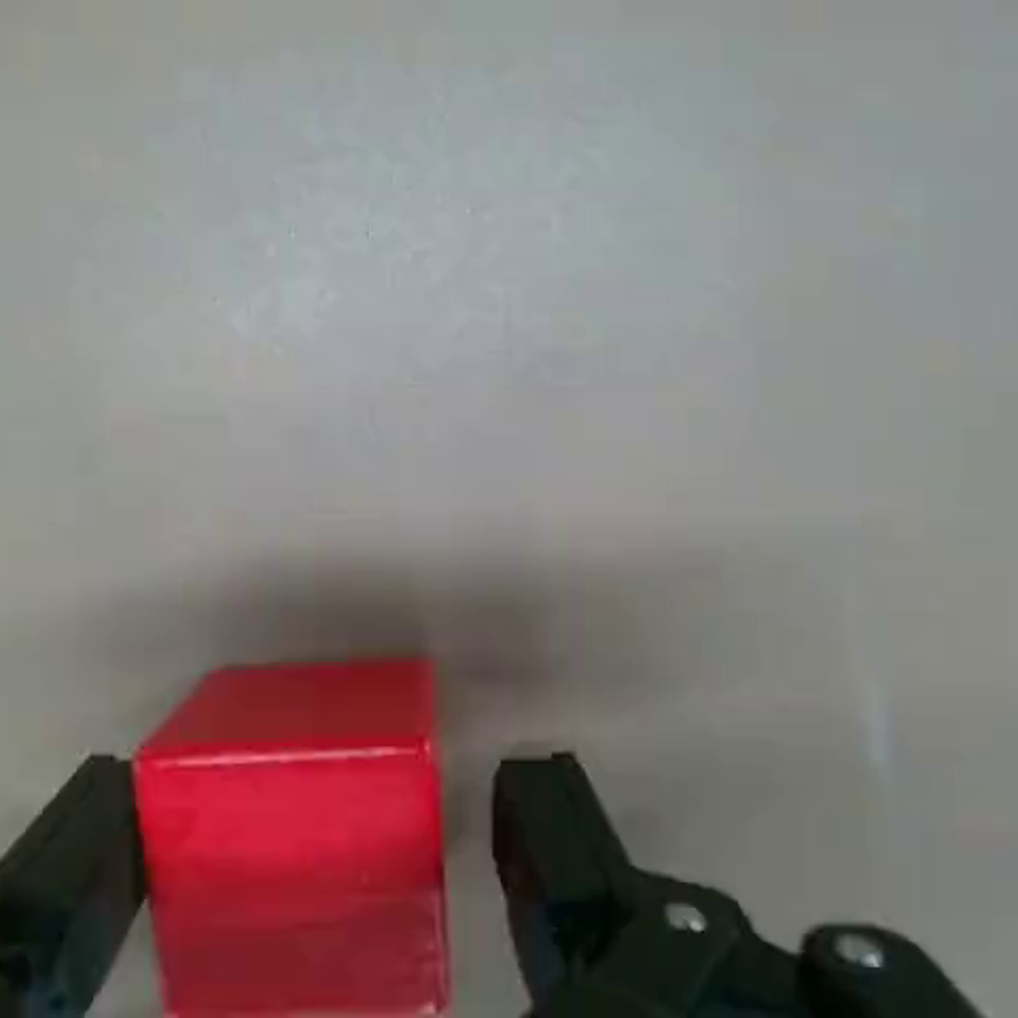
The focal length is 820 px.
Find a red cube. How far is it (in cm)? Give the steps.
Location: (289, 779)
Edges: (146, 847), (440, 834)
Size in pixels = √((440 - 146)² + (847 - 834)²) = 294 px
Actual size ≈ 4.5 cm
Distance = focal length × actual size / size in pixels = 820 × 4.5 / 294 = 12.6 cm
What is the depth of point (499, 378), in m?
0.171
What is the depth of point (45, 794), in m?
0.182
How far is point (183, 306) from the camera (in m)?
0.173
